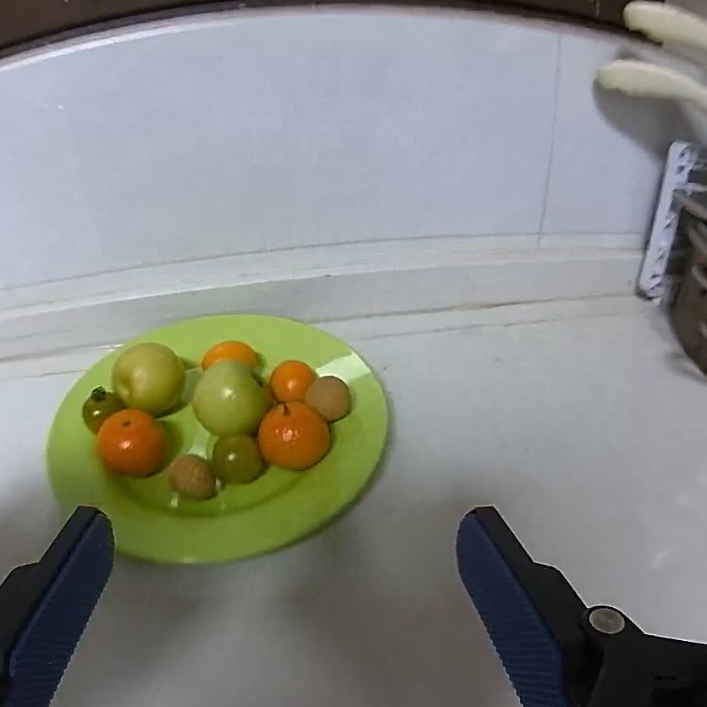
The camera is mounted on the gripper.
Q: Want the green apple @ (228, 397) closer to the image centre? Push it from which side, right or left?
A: left
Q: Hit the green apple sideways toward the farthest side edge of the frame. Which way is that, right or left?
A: right
